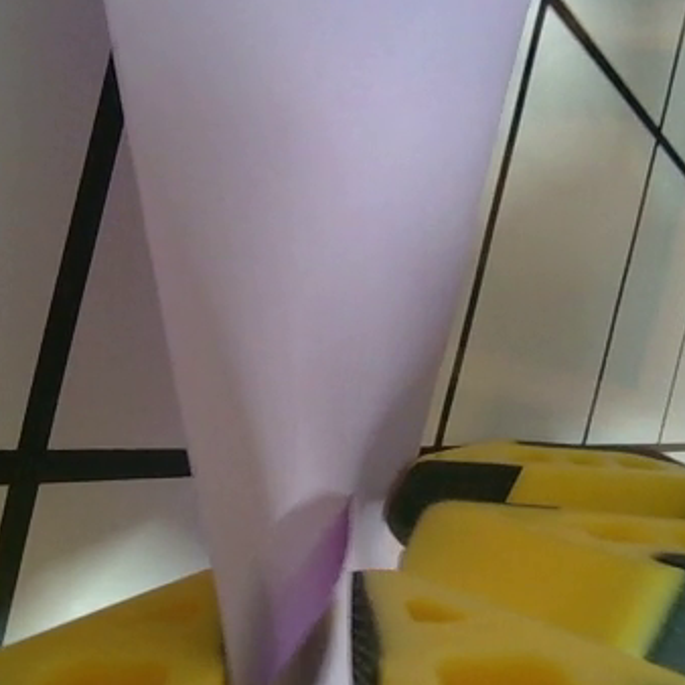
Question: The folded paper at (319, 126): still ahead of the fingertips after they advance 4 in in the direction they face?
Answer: nope

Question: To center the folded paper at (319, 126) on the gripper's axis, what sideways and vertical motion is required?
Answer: right: 0.1 in, up: 1.8 in

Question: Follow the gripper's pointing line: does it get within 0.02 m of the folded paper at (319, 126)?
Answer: nope

